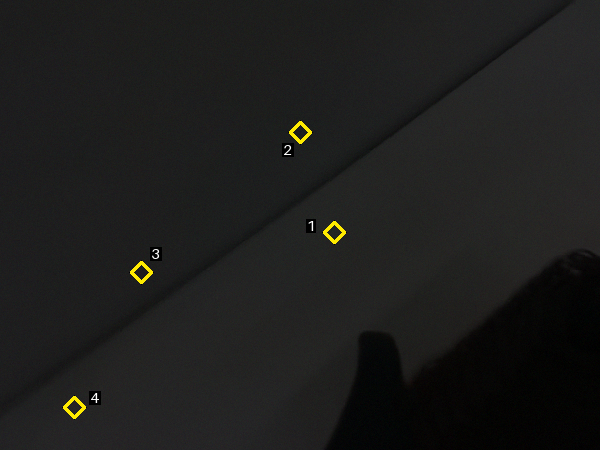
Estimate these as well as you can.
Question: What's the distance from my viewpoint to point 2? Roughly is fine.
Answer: 24 inches

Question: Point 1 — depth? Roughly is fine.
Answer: 25 inches

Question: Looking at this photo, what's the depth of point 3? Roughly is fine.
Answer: 24 inches

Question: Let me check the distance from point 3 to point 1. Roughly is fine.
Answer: 8 inches

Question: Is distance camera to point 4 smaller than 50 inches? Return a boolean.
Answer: true

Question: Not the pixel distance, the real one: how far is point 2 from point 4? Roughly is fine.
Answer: 14 inches

